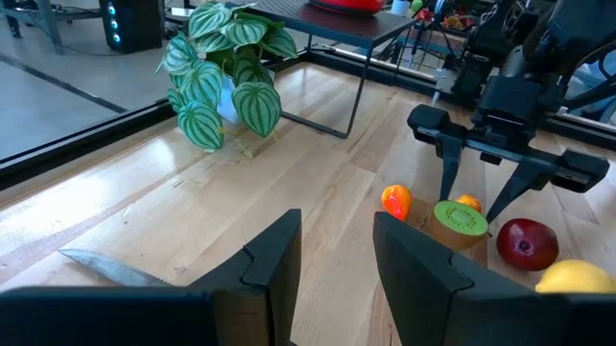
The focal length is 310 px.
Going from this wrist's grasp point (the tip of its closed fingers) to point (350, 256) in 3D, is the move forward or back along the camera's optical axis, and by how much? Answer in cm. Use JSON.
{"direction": "forward", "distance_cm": 16.4}

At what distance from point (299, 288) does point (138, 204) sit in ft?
0.546

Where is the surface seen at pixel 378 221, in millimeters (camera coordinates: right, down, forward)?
(22, 14, 99)

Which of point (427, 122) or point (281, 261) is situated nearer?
point (281, 261)

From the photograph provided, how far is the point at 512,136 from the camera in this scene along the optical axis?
31.6 cm

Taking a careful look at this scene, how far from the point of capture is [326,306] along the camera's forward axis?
0.230 m

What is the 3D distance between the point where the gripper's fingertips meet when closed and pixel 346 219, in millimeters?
204

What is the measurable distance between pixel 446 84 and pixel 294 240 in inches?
28.03

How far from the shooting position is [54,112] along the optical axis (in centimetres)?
198.4

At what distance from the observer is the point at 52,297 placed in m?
0.034

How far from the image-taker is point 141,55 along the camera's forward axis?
122.41 inches

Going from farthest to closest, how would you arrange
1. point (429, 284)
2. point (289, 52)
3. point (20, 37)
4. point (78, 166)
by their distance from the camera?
point (20, 37), point (289, 52), point (78, 166), point (429, 284)

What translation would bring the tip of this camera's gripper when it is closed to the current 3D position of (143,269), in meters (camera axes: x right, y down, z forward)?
(-0.133, 0.050, 0.120)

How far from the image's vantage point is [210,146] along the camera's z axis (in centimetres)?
35.2

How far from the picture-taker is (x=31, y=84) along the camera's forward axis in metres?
2.247

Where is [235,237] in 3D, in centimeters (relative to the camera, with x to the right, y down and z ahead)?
(-6.5, 5.3, 26.9)

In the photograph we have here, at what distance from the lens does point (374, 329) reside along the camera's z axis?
0.221m

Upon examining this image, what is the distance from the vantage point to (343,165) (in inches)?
15.51

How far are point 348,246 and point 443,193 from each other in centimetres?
13.2

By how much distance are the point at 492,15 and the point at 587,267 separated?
49.0 cm

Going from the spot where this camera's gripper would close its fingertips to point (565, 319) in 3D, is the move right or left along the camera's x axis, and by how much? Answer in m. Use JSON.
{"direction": "right", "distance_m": 0.019}

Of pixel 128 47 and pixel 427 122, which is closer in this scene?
pixel 427 122

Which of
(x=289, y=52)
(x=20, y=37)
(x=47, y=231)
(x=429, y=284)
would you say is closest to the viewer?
(x=429, y=284)

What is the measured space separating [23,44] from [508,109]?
392.6 centimetres

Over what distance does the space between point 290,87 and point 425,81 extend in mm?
336

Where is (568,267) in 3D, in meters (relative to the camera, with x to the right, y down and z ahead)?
(0.210, 0.075, 0.251)

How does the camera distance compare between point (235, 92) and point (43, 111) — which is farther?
point (43, 111)
